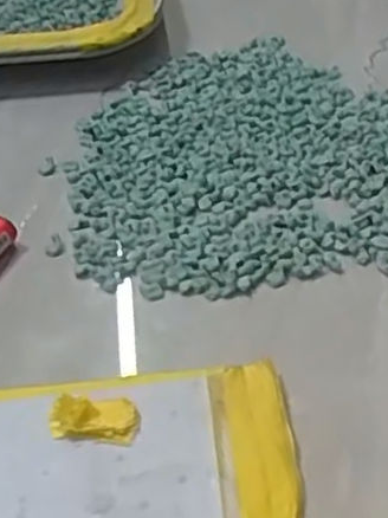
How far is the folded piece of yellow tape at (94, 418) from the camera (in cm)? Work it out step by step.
Endpoints: (48, 416), (140, 421)
Physical span ≈ 2.6 cm
Apparent span = √((140 − 48)² + (421 − 416)²) = 92 px
Focal length ≈ 840 px
Distance = focal length × physical span / apparent span = 840 × 2.6 / 92 = 23.7 cm
